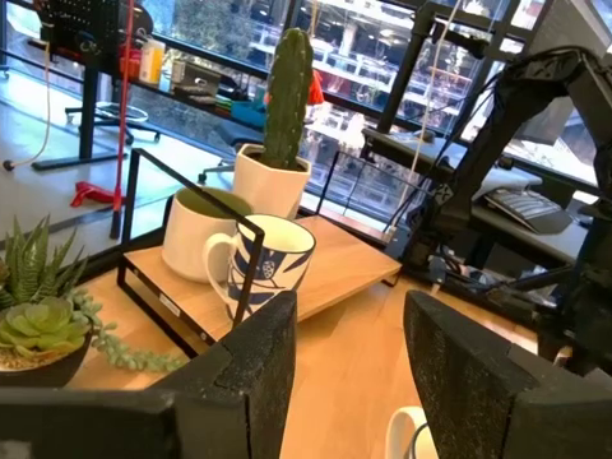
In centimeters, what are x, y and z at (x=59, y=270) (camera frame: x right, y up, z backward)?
(-23.9, -4.0, -40.1)

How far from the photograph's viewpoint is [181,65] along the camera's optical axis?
231.6 cm

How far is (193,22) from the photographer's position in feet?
11.603

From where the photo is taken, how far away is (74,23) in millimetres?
2104

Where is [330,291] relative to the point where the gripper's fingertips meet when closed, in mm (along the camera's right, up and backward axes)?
(23, -65, -461)

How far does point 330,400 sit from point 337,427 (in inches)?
1.35

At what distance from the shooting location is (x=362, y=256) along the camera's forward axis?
28.05 inches

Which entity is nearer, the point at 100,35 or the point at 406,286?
the point at 406,286

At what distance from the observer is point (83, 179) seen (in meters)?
2.652

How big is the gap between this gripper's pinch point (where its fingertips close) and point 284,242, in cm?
30.5

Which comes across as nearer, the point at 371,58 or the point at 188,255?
the point at 188,255

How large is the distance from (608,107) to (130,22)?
86.48 inches

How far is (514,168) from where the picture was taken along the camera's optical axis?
1.568m

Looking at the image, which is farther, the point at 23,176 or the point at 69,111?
the point at 69,111

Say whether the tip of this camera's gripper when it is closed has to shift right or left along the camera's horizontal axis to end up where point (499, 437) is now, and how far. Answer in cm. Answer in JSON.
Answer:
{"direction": "right", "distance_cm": 1.8}

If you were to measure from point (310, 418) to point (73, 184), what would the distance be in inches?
102.79

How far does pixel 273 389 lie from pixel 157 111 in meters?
3.825

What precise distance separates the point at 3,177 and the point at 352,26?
266.6 centimetres

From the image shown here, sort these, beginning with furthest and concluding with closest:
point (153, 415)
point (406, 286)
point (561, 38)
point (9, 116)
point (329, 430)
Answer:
point (9, 116)
point (561, 38)
point (406, 286)
point (329, 430)
point (153, 415)

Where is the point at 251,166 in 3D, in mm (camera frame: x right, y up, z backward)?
(-90, 105, -689)

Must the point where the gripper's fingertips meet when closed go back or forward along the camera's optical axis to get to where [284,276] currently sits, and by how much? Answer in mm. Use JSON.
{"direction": "forward", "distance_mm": 298}

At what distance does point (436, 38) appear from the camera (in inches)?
49.26

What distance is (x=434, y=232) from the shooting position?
0.764 meters

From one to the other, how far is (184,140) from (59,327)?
3451 millimetres

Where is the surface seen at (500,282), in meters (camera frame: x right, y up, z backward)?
(0.375, -0.102, -0.786)

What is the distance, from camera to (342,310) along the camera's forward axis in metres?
0.623

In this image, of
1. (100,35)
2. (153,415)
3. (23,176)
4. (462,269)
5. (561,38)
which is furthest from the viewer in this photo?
(23,176)
